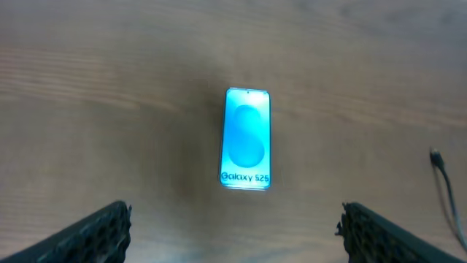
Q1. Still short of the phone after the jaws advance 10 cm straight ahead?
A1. Yes.

